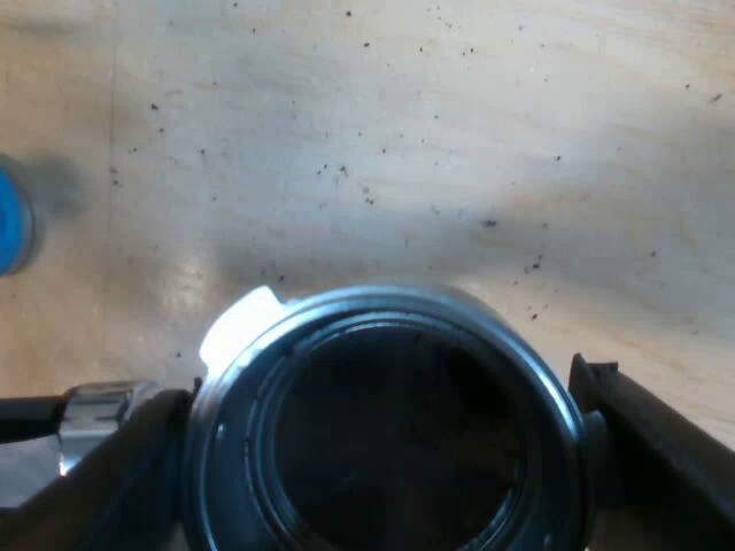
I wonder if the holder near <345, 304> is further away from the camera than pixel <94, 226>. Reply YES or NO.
NO
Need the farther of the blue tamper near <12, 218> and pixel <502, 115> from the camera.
the blue tamper near <12, 218>
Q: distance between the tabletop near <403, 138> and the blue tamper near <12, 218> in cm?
~16.1 cm
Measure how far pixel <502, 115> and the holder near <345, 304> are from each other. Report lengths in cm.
~13.3 cm
